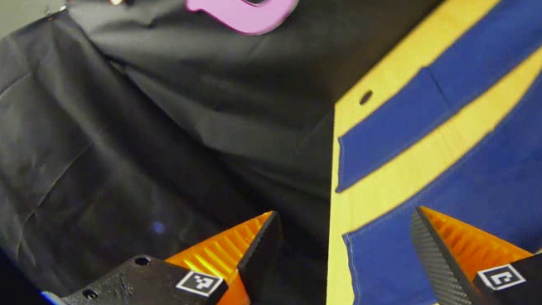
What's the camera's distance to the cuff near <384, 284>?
29.9 centimeters
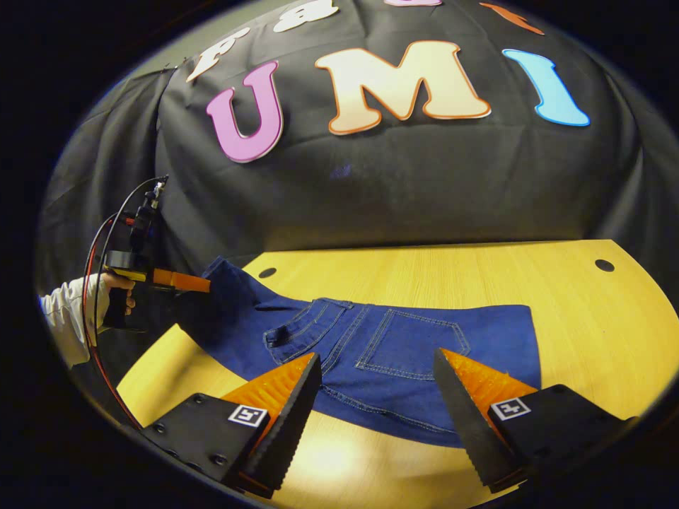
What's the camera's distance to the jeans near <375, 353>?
25.3 centimeters
